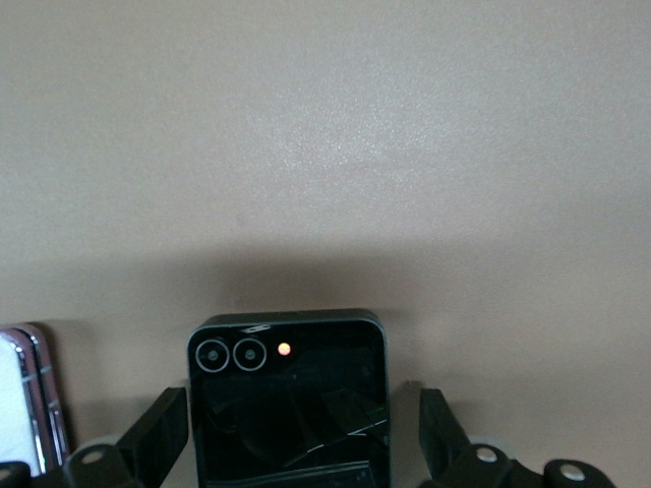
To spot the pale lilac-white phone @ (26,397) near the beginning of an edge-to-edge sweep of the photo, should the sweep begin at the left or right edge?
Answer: Left
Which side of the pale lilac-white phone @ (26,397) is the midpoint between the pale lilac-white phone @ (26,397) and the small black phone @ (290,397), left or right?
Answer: Right
